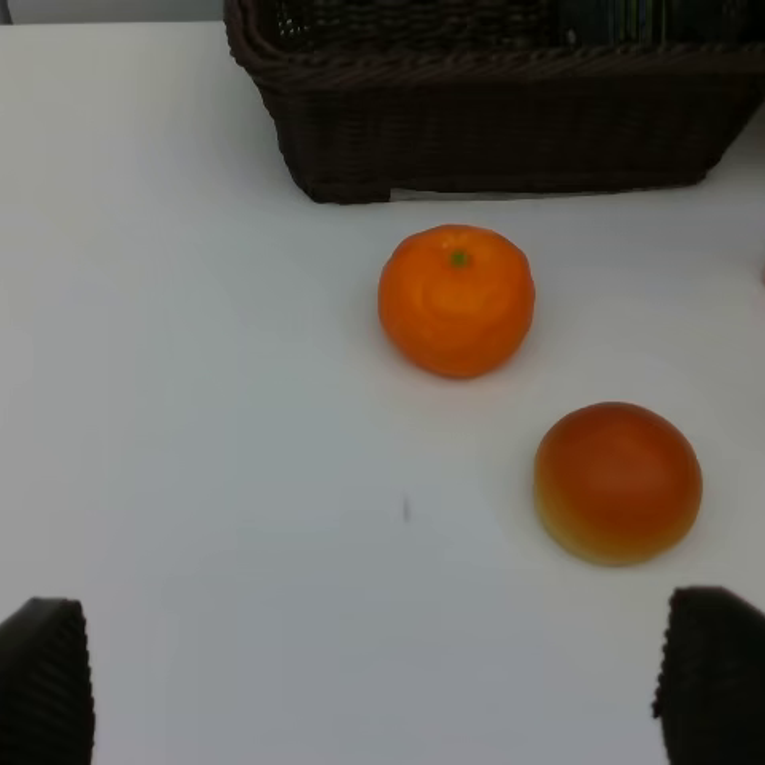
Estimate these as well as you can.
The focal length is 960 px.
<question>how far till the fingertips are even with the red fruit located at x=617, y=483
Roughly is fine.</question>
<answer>The red fruit located at x=617, y=483 is 21 cm ahead.</answer>
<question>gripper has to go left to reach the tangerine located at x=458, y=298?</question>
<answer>no</answer>
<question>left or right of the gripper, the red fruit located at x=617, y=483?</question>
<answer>Right, that's it.</answer>
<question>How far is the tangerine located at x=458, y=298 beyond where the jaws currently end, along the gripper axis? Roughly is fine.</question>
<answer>It's 29 cm.</answer>
